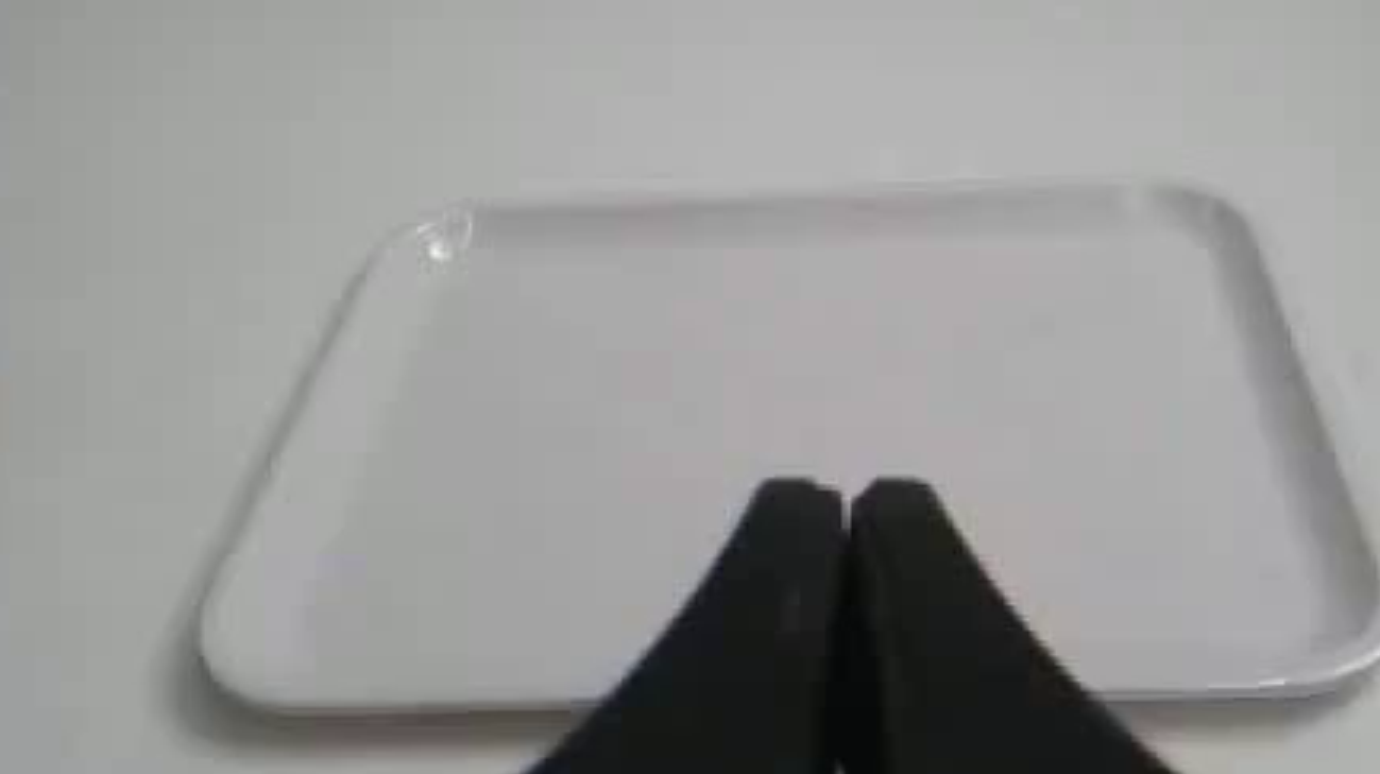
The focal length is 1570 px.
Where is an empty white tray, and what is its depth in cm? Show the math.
Position in the image: (801, 441)
Edge pixels: (265, 459), (1330, 440)
Span in the image = sqrt((1330 - 265)^2 + (459 - 440)^2) = 1065 px
True span: about 26.9 cm
Distance from the camera = focal length * true span / span in the image = 1570 * 26.9 / 1065 = 39.7 cm
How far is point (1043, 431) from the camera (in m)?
0.403
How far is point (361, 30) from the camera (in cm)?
62.5
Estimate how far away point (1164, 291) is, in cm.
45.0
